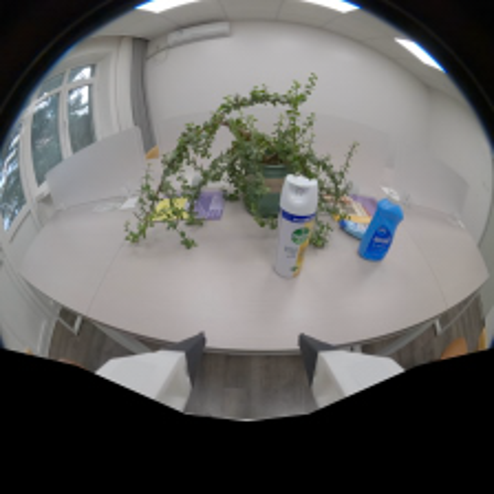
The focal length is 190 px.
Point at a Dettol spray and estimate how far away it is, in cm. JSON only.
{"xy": [294, 226], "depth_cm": 31.5}
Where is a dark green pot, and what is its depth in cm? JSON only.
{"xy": [267, 188], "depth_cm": 39.8}
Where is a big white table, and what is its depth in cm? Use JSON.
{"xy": [166, 276], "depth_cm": 41.5}
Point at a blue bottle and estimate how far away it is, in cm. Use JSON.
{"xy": [380, 232], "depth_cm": 37.5}
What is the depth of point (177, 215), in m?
0.456
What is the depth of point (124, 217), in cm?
61.0
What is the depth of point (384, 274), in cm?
40.0
